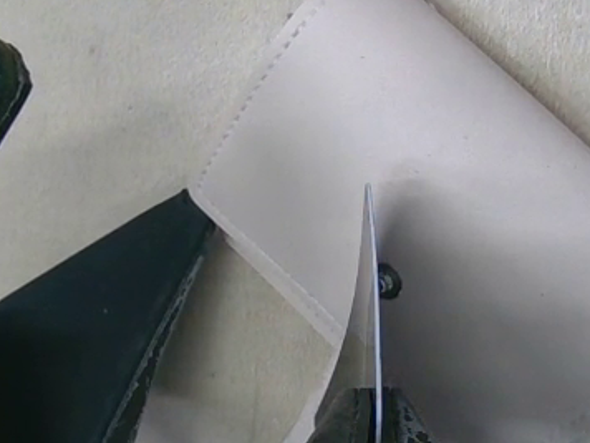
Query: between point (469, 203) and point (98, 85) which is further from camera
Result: Point (98, 85)
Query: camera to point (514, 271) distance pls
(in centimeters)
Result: Approximately 14.2 cm
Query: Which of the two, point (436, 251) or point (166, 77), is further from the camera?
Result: Point (166, 77)
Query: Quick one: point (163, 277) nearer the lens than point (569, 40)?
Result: No
